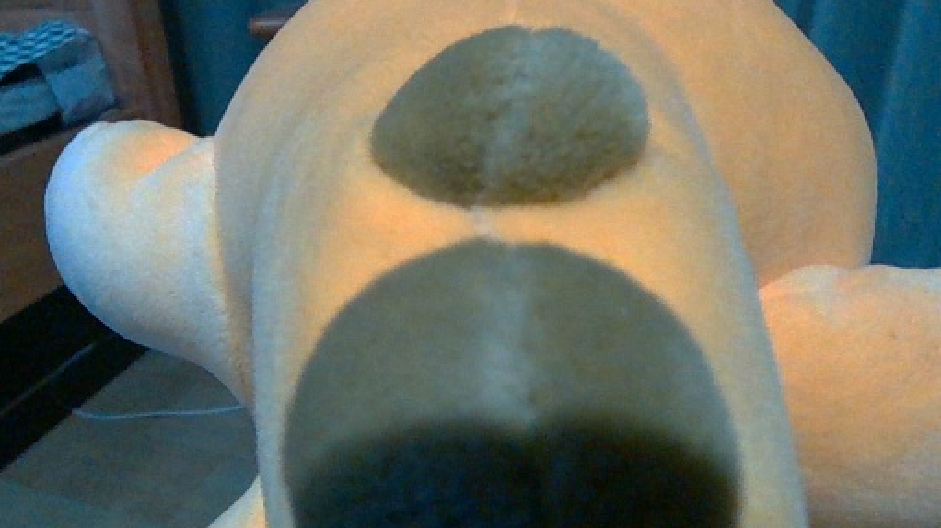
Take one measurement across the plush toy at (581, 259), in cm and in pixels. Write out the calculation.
Actual span ≈ 14.1 cm
Endpoints: (58, 259), (868, 259)
Span in pixels = 868 - 58 = 810 px
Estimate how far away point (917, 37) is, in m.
0.852
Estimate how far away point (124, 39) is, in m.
0.944
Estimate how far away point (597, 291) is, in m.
0.074
